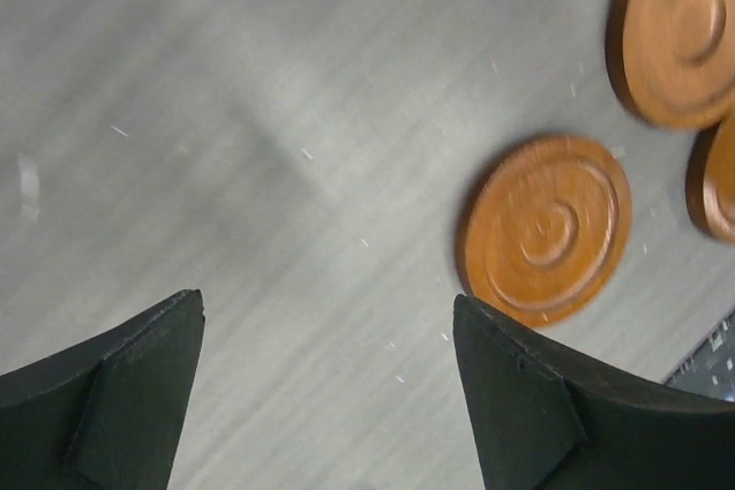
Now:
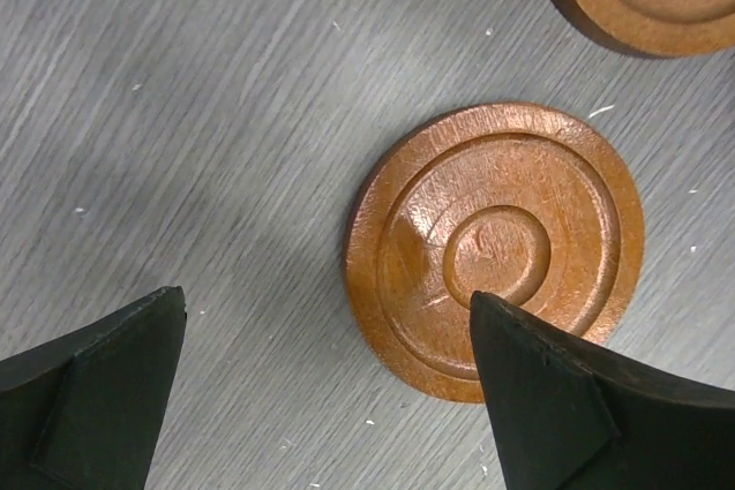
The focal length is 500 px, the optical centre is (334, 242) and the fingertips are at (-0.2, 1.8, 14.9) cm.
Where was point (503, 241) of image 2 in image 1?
[555, 225]
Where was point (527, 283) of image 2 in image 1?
[562, 254]
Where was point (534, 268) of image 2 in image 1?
[567, 245]
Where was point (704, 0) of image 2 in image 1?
[686, 99]
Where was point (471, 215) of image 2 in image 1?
[542, 205]
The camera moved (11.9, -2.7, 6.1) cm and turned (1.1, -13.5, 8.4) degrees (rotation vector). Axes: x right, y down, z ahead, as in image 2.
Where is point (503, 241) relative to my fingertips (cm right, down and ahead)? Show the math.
In image 1: (555, 225)
Lens distortion: small
Corrected for the turn = (555, 225) rotated by (-1.1, 13.5, -8.4) degrees = (709, 186)
Parallax in x = 709 - 503 = 206 px
Pixels from centre = 709 - 334 = 375 px
Depth = (focal length * move right - pixels from centre * move ahead) / parallax = (500 * 11.9 - 375 * 6.1) / 206 = (5950 - 2287.5) / 206 = 3662.5 / 206 = 17.8 cm
Right of the camera = (x - centre x) * depth / focal length = (503 - 334) * 17.8 / 500 = 6.0 cm
Down from the camera = (y - centre y) * depth / focal length = (241 - 242) * 17.8 / 500 = 0.0 cm
Offset = (right, down, depth) - fingertips = (6.0, 0.0, 17.8) - (-0.2, 1.8, 14.9) = (6.2, -1.8, 2.9) cm
Is that point where the fingertips would close? no
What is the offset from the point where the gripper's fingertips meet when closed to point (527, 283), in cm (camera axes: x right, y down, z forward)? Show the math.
In image 1: (562, 254)
Lens distortion: small
Corrected for the turn = (562, 254) rotated by (-1.1, 13.5, -8.4) degrees = (724, 218)
Parallax in x = 724 - 527 = 197 px
Pixels from centre = 724 - 334 = 390 px
Depth = (focal length * move right - pixels from centre * move ahead) / parallax = (500 * 11.9 - 390 * 6.1) / 197 = (5950 - 2379) / 197 = 3571 / 197 = 18.1 cm
Right of the camera = (x - centre x) * depth / focal length = (527 - 334) * 18.1 / 500 = 7.0 cm
Down from the camera = (y - centre y) * depth / focal length = (283 - 242) * 18.1 / 500 = 1.5 cm
Offset = (right, down, depth) - fingertips = (7.0, 1.5, 18.1) - (-0.2, 1.8, 14.9) = (7.2, -0.3, 3.2) cm
Is that point where the fingertips would close? no
